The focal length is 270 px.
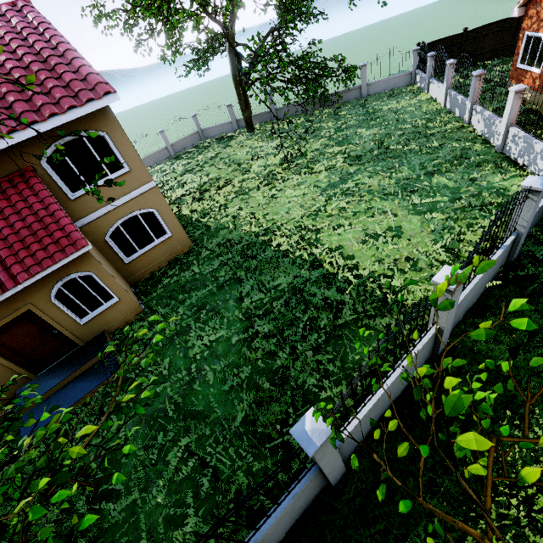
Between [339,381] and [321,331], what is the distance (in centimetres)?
135

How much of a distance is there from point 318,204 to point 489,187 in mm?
6398

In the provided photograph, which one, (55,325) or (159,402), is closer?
(159,402)

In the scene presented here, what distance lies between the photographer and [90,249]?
885 cm

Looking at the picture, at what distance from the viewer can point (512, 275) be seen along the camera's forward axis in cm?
728

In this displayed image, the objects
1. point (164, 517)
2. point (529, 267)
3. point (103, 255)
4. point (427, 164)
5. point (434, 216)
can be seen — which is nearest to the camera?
point (164, 517)

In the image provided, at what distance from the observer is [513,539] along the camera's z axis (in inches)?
170

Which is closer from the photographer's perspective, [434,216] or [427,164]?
[434,216]

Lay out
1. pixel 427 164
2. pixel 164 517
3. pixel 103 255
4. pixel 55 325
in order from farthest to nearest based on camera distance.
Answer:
pixel 427 164
pixel 103 255
pixel 55 325
pixel 164 517

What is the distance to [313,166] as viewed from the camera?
50.6 feet

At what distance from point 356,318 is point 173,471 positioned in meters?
5.88

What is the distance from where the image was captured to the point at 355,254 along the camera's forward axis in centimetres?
973

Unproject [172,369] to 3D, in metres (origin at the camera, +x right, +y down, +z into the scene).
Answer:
(-2.92, 2.90, 8.02)

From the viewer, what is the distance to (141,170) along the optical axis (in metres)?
10.2

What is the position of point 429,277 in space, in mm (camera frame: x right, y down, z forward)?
(4763, 192, 8172)

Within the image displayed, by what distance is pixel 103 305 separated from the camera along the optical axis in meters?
9.35

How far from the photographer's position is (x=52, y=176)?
28.8ft

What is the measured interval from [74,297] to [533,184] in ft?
42.0

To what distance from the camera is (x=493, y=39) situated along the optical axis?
19047mm

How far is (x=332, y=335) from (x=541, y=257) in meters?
6.04

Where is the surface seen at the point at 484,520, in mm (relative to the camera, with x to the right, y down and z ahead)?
(3547, 4156, 4531)

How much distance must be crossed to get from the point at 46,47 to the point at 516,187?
16.6 m

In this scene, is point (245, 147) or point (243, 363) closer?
point (243, 363)
